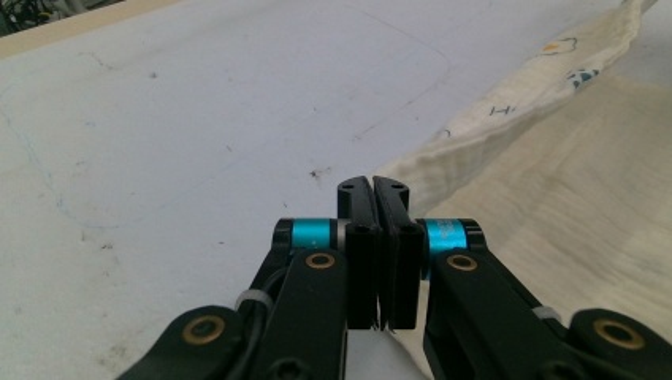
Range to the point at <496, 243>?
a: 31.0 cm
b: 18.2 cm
b: 18.2 cm
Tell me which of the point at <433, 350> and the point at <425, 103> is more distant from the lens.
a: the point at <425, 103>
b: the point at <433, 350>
a: the point at <425, 103>
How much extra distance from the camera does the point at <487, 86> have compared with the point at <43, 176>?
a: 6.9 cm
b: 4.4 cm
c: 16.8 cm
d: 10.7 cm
a: 6.9 cm
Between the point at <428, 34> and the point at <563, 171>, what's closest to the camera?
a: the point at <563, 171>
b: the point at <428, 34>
a: the point at <563, 171>
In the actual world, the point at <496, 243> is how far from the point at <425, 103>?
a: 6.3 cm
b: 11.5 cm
b: 11.5 cm
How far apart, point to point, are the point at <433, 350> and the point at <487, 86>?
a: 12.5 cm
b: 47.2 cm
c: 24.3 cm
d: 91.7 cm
c: 24.3 cm
